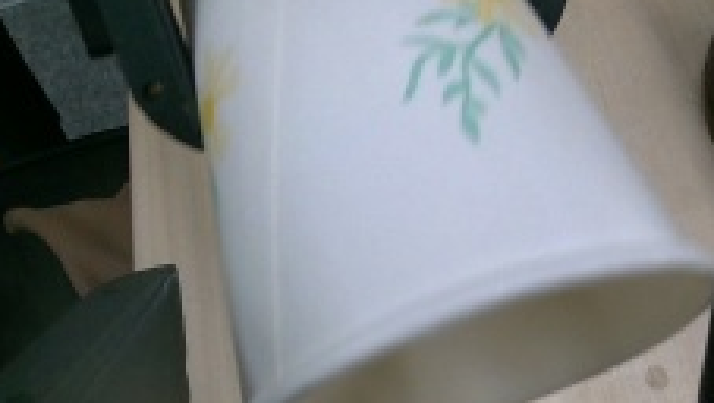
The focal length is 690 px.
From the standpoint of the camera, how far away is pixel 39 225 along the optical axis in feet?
1.17

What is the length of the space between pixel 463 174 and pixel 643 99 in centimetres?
17.4

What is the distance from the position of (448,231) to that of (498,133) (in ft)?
0.05

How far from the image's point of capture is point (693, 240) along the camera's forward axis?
0.20 meters

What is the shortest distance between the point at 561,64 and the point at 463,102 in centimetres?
2.0

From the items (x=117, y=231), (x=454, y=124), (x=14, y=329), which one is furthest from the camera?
(x=117, y=231)

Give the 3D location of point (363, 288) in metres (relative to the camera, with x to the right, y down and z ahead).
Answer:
(0.001, 0.009, 0.068)

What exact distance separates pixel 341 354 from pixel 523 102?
0.04 m

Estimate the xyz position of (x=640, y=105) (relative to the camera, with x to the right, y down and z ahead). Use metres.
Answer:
(0.092, -0.031, 0.220)

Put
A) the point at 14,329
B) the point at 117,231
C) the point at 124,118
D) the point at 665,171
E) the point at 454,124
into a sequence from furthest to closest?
the point at 124,118 → the point at 117,231 → the point at 14,329 → the point at 665,171 → the point at 454,124

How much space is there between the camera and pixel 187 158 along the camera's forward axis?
24.7 cm

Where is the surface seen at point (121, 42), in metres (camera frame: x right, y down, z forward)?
(-0.034, -0.023, 0.104)

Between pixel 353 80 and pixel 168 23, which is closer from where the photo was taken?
pixel 353 80

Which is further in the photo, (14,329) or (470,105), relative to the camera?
(14,329)

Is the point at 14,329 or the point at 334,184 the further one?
the point at 14,329

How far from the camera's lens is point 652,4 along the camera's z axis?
0.780ft

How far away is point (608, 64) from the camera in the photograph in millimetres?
230

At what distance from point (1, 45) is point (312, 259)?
453 millimetres

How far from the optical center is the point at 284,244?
7.7cm

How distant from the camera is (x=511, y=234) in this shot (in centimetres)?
6.7

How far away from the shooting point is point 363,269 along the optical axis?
6.9 cm

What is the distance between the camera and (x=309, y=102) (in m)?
0.08
